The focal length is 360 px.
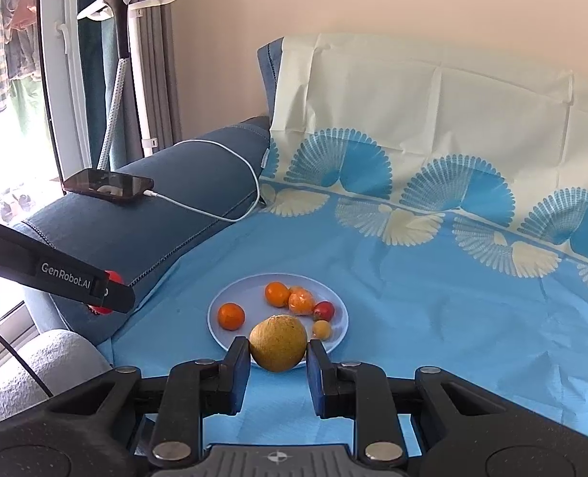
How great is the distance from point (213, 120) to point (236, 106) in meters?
0.11

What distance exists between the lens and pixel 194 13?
40.56 inches

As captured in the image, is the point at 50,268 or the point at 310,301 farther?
the point at 310,301

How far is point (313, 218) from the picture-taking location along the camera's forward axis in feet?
2.66

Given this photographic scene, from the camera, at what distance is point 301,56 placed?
32.32 inches

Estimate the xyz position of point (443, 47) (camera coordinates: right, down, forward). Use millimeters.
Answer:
(345, -444, 692)

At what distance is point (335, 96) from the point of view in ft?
2.68

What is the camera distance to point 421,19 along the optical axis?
767 millimetres

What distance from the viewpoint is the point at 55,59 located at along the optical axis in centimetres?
93.5

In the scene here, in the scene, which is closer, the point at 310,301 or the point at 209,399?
the point at 209,399

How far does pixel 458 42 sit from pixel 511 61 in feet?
0.43

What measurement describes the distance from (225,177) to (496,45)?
75.0 cm

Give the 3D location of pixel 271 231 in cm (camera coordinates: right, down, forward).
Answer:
(-4.8, -1.6, 76.1)

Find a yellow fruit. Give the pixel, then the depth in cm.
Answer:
(278, 341), 12.8 cm

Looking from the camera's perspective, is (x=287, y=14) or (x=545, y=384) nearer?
(x=545, y=384)

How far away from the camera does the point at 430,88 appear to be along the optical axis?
729mm

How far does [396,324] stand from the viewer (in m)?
0.52

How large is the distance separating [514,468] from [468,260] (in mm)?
700
